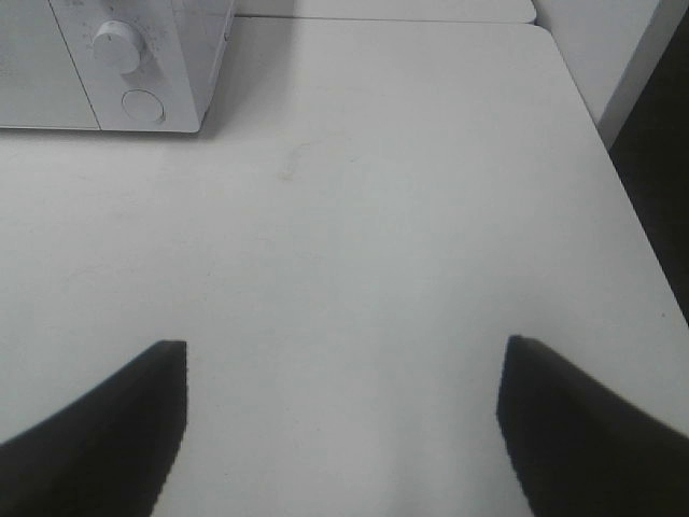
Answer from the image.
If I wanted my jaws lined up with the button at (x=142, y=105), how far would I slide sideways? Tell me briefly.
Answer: My estimate is 173 millimetres left.
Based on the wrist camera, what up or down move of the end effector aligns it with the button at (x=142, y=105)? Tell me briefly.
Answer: Moving 9 millimetres up aligns it.
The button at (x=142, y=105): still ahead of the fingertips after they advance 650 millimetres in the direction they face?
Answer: No
